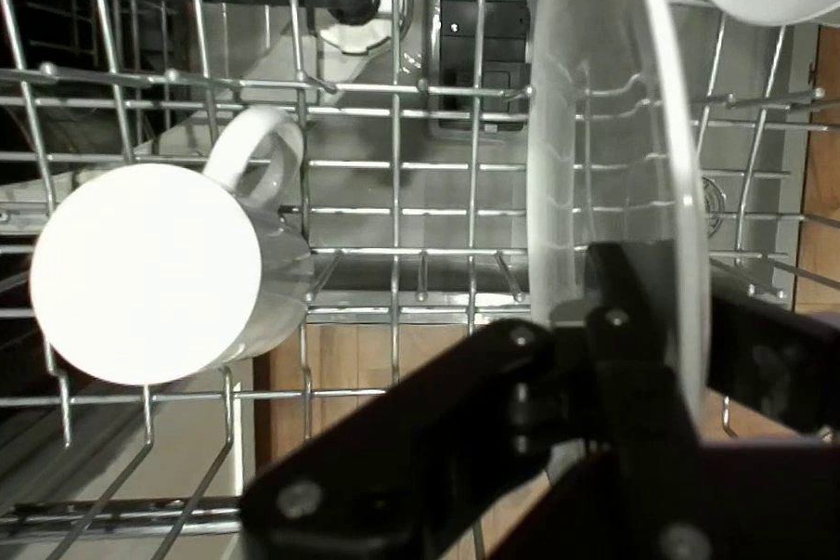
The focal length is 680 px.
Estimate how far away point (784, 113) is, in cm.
38.0
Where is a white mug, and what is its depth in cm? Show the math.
Position in the image: (171, 270)
Opposite edges: (141, 163), (229, 360)
Apparent size = √((229 - 141)² + (360 - 163)²) = 216 px
Physical size ≈ 8.1 cm
Distance from the camera = focal length × physical size / apparent size = 680 × 8.1 / 216 = 25.5 cm
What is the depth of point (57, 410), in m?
0.377
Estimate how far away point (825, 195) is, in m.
0.389
